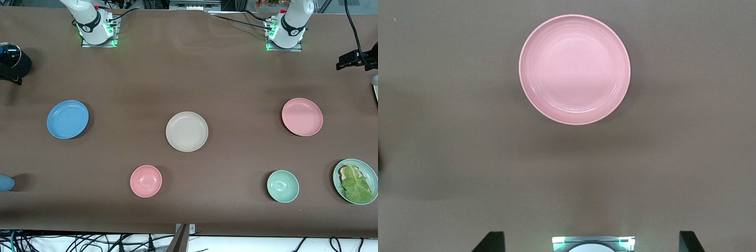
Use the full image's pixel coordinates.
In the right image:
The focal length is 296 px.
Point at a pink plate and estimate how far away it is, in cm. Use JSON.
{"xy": [575, 68], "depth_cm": 54.6}
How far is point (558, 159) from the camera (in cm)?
61.2
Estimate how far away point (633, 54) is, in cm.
54.3
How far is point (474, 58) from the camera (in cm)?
53.0
